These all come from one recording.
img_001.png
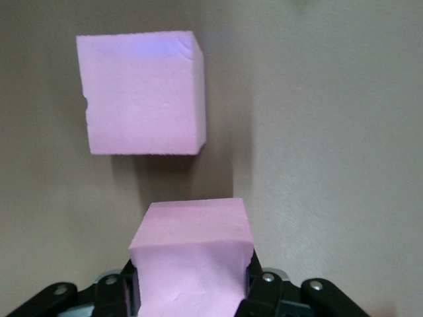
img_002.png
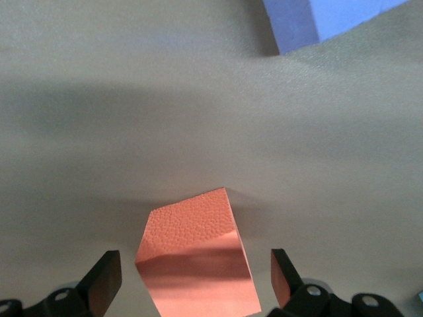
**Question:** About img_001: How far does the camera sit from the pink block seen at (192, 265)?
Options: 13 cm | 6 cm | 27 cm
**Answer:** 13 cm

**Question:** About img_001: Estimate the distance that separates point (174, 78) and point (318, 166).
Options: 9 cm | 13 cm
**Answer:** 13 cm

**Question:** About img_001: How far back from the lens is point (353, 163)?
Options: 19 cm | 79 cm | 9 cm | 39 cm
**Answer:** 19 cm

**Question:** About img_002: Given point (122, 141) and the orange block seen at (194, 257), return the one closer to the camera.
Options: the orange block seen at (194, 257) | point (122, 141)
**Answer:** the orange block seen at (194, 257)

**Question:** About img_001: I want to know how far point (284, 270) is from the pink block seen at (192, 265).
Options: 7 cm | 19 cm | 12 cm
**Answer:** 12 cm

